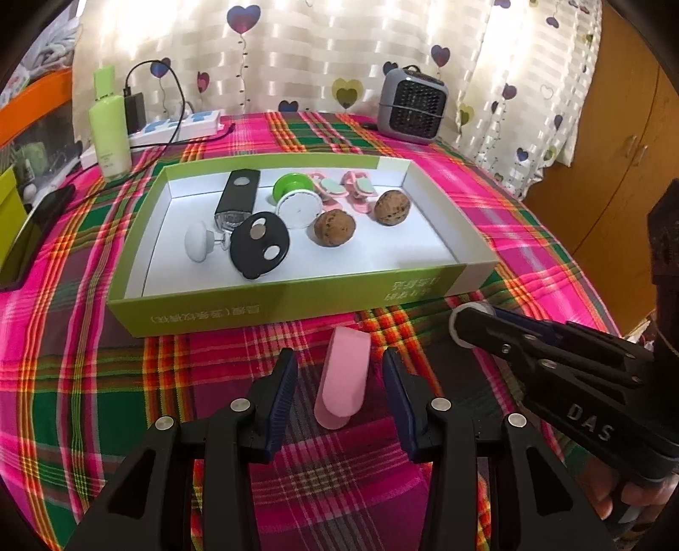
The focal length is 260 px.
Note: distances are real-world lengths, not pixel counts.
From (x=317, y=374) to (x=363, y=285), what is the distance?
5.1 cm

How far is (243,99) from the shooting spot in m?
0.39

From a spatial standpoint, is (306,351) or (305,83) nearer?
(306,351)

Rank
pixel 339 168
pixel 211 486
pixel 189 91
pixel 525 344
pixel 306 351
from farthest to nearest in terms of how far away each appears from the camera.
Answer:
1. pixel 189 91
2. pixel 339 168
3. pixel 306 351
4. pixel 525 344
5. pixel 211 486

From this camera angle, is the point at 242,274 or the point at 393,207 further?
the point at 393,207

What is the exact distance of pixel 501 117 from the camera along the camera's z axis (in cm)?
60.6

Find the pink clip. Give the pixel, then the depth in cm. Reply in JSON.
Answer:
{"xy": [343, 376], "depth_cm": 10.7}

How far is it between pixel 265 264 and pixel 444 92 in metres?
0.42

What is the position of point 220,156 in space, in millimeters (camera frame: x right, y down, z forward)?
(-141, -157, 259)

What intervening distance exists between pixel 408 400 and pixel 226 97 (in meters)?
0.56

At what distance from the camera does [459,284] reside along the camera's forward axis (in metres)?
0.16

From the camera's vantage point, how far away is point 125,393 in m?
0.10

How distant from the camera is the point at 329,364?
0.11 m

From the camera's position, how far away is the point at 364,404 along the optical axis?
4.77 inches

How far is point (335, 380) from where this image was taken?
106 mm

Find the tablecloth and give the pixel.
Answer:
[85,373]

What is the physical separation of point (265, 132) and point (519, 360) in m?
0.40

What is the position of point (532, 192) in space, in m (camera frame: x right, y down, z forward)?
(0.753, -0.375, 0.762)

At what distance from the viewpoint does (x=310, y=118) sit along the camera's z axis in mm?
404
